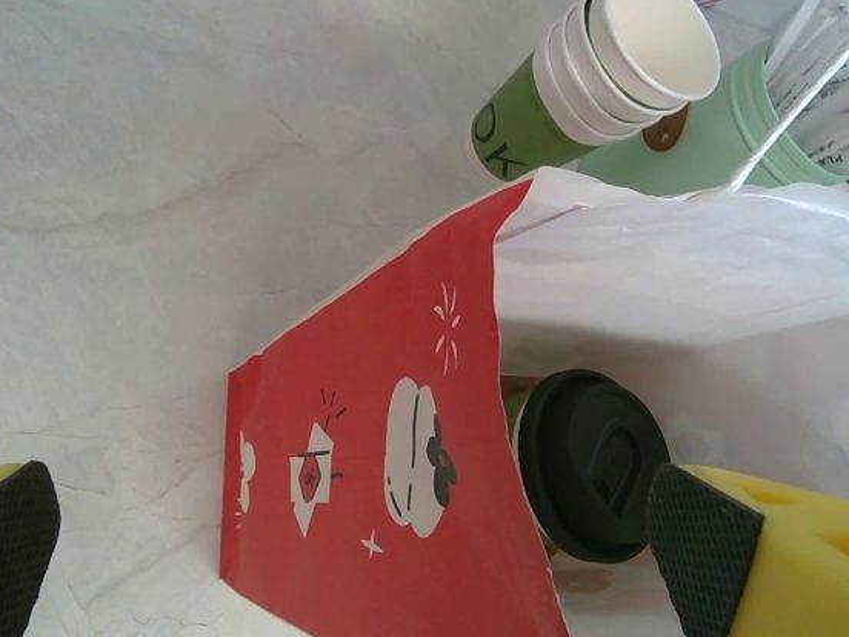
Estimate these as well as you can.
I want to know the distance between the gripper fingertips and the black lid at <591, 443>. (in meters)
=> 0.212
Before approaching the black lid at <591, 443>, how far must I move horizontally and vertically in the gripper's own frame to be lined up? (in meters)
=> right: 0.109 / down: 0.116
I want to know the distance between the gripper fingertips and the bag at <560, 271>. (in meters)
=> 0.157
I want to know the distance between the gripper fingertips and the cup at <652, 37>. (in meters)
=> 0.353
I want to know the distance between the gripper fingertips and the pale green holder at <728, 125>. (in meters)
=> 0.400
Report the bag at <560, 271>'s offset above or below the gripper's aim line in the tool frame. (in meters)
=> down: 0.027
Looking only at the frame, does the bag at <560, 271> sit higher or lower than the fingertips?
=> higher
